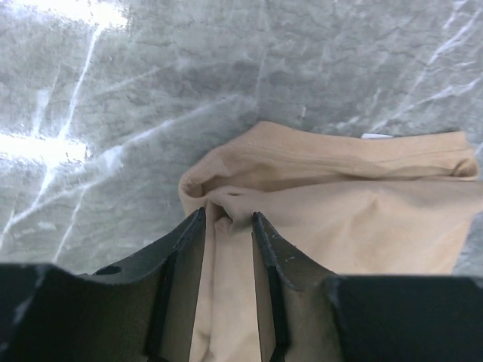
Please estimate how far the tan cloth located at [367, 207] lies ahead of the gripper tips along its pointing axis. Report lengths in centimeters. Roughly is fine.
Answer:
4 centimetres
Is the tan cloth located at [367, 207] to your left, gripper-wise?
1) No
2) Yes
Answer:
1
